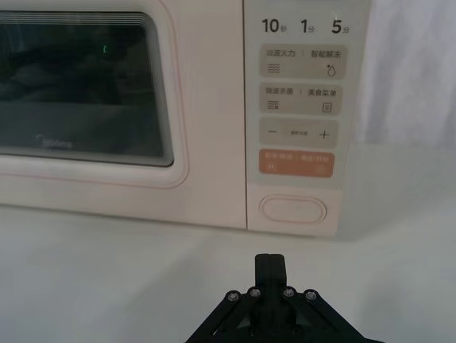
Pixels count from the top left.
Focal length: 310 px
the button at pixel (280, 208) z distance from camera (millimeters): 268
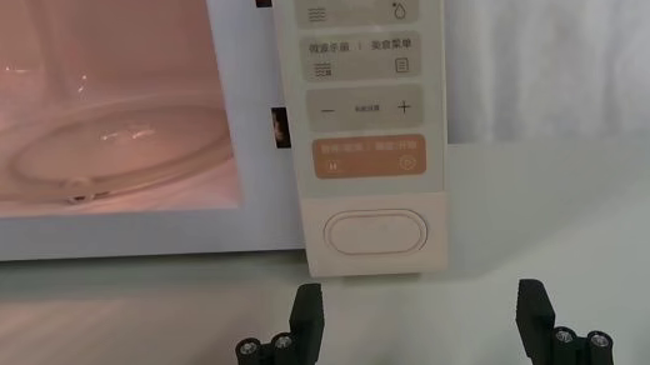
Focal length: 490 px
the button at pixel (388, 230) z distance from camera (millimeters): 271
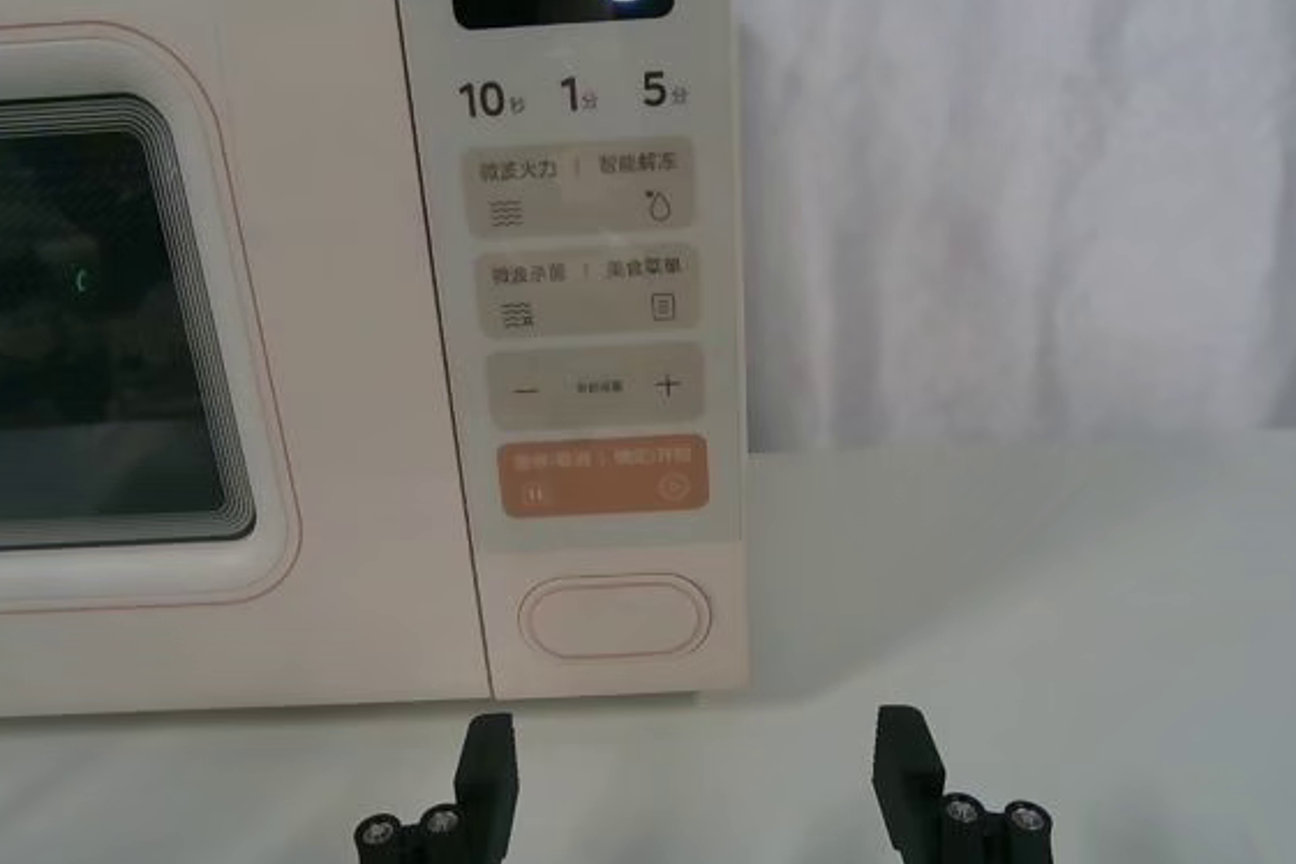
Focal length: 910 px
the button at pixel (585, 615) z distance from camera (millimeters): 271
